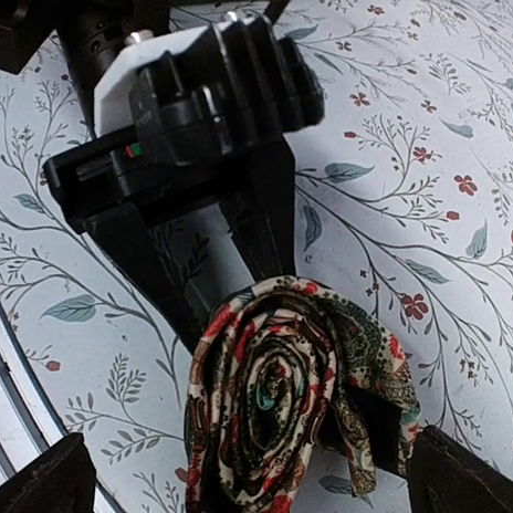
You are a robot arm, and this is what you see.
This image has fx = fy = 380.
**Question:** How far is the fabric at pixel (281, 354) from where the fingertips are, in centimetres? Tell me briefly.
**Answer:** Right now, the fabric at pixel (281, 354) is 4.1 centimetres from the gripper tips.

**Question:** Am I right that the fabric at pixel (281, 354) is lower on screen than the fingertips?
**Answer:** No.

